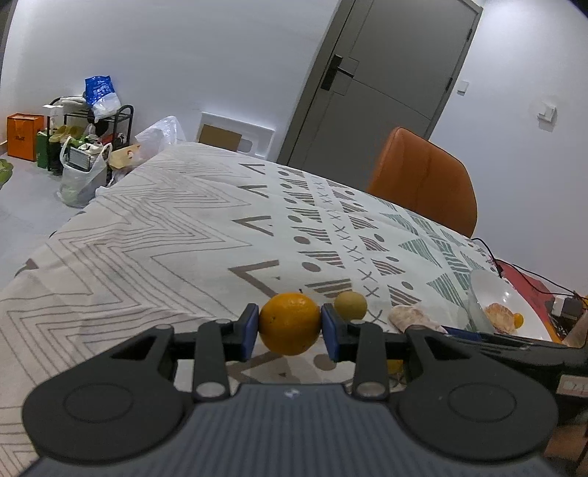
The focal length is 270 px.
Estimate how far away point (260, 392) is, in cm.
5.8
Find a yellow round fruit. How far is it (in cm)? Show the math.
Pixel: (290, 317)
Edges: (289, 292), (289, 355)
Apparent size = 355 − 292 = 63 px
Actual size ≈ 3.3 cm
Distance from the camera = focal length × actual size / apparent size = 270 × 3.3 / 63 = 14.1 cm
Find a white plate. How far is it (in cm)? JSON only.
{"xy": [488, 288], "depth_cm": 32.9}
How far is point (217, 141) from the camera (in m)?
1.501
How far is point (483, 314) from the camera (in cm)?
24.0
